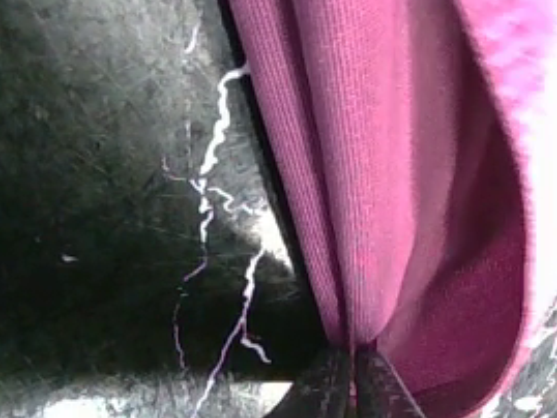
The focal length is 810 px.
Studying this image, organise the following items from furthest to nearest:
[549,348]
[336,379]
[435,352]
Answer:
[549,348], [435,352], [336,379]

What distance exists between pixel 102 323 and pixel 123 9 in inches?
1.73

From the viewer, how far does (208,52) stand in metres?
0.10

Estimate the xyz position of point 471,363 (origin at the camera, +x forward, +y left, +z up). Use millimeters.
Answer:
(160, -39, -31)

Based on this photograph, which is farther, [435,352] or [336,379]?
[435,352]

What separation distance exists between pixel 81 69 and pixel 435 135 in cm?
6.1

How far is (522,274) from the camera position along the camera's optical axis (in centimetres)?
15.2

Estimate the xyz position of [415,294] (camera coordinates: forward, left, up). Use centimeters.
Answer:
(14.9, -2.6, -1.6)

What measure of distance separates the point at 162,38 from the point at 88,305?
3.8cm

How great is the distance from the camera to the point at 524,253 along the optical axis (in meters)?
0.15

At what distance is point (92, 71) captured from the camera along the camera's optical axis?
9.4cm

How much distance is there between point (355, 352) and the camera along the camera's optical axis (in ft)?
0.48

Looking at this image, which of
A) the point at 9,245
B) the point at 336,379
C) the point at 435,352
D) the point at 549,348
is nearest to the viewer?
the point at 9,245

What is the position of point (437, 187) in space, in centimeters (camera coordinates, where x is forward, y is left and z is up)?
(13.8, -2.8, 0.4)

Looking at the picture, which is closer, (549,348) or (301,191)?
(301,191)

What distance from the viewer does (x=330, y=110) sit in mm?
112

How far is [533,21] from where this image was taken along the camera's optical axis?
12.4 cm

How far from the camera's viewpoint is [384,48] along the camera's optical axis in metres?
0.11

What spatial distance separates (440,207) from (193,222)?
49 mm

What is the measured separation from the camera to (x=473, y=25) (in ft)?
0.39

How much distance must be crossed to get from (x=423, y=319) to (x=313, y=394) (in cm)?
4.0

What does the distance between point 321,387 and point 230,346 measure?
1.6 cm
